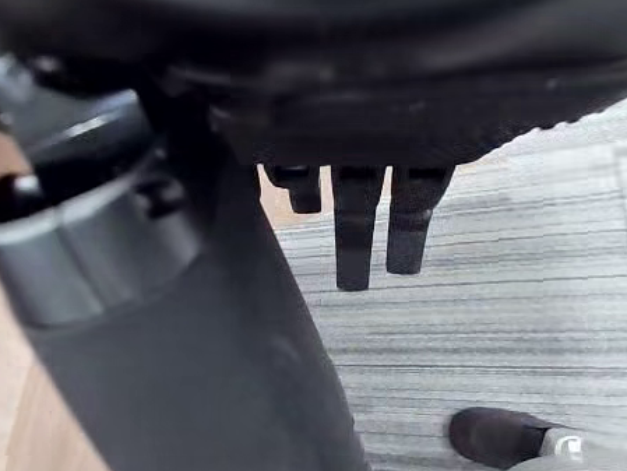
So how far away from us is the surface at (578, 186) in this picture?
It's 23.2 inches away.
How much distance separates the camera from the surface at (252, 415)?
The surface at (252, 415) sits about 2.7 inches away.
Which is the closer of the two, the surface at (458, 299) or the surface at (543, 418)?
The surface at (543, 418) is nearer.
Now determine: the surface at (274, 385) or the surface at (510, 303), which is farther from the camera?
The surface at (510, 303) sits farther back.
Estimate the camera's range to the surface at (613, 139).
Maybe 23.5 inches.
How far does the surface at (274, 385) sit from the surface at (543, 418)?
Roughly 22.2 inches in a straight line.
